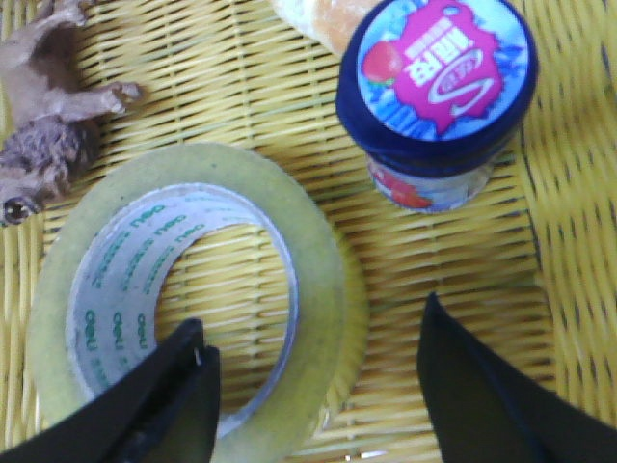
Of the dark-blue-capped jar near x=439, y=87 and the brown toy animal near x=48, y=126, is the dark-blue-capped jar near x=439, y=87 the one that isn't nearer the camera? no
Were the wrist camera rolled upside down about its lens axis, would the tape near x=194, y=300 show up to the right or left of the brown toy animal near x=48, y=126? left
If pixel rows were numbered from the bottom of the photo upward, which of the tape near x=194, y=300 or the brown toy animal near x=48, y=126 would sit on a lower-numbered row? the tape
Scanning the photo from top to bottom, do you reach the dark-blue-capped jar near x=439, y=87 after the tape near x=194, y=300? no
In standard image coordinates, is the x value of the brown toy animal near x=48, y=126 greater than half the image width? no
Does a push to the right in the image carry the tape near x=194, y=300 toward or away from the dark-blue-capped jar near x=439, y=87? toward
